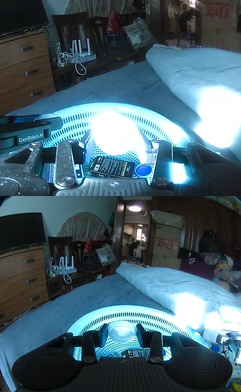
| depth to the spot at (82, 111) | 43.0 centimetres |
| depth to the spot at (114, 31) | 196.5 centimetres |
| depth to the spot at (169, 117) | 56.7 centimetres |
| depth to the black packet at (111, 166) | 35.0 centimetres |
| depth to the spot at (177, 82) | 65.8 centimetres |
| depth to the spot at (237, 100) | 41.9 centimetres |
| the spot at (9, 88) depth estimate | 104.6 centimetres |
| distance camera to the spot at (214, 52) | 77.0 centimetres |
